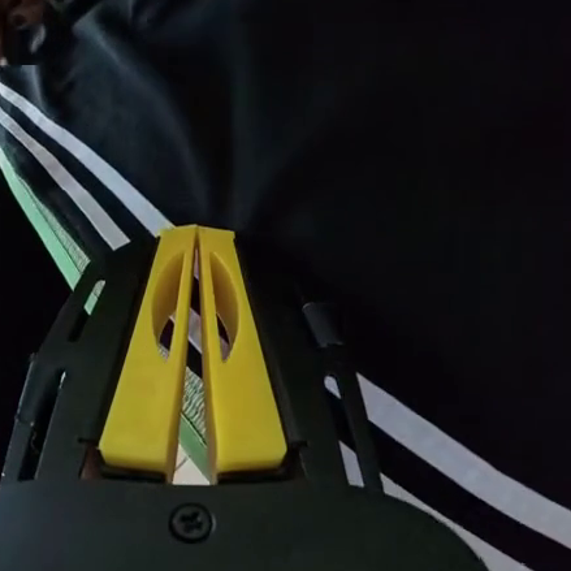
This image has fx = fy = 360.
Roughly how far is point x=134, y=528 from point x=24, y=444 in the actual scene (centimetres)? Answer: Around 3.1 centimetres, point to point.
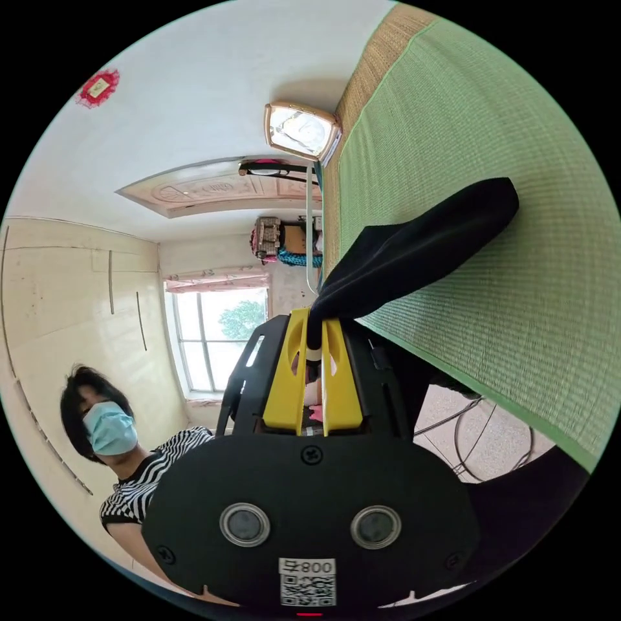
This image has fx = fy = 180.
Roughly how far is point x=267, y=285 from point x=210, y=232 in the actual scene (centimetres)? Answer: Around 114.2 centimetres, point to point.
